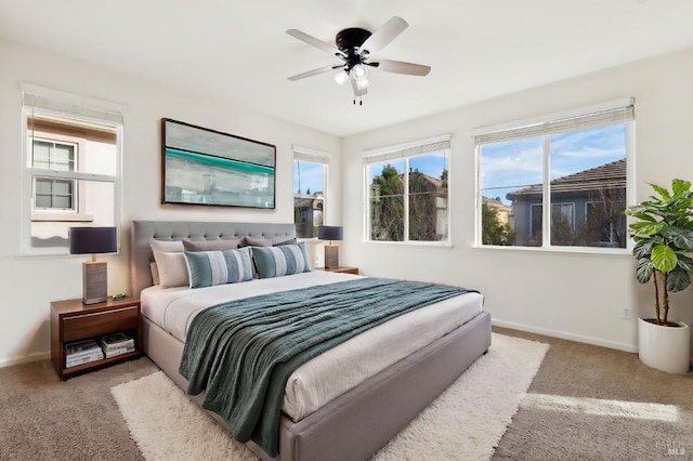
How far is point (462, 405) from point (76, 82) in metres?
4.24

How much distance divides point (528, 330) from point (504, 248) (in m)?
0.97

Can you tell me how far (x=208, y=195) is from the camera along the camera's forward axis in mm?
3910

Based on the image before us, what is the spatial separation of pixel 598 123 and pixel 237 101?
3.97m

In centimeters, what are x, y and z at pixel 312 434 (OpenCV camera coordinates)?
(-15, 87, 140)

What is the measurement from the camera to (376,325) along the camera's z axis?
202 cm

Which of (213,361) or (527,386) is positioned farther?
(527,386)

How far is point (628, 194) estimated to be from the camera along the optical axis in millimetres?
3188

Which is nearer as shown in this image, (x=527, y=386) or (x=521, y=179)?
(x=527, y=386)

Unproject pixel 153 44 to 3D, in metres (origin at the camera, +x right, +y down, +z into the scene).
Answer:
(-1.63, -1.57, 2.76)

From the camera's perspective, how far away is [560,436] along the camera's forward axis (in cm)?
191

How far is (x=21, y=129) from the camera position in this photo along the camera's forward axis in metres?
2.80

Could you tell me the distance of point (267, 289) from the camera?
2.99m

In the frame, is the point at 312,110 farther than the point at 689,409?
Yes

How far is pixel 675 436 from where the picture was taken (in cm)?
189

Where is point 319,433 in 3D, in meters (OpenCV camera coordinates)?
(-0.12, 0.88, 1.42)

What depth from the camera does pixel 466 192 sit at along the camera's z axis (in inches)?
166

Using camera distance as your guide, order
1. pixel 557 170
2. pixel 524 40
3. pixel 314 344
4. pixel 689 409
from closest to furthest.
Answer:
pixel 314 344 → pixel 689 409 → pixel 524 40 → pixel 557 170

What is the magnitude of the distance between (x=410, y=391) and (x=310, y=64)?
2.90 m

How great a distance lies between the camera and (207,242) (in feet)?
11.6

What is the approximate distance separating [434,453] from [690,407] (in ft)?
6.16

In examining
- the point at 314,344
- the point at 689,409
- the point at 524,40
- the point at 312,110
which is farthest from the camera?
the point at 312,110

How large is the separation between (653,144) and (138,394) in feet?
15.7
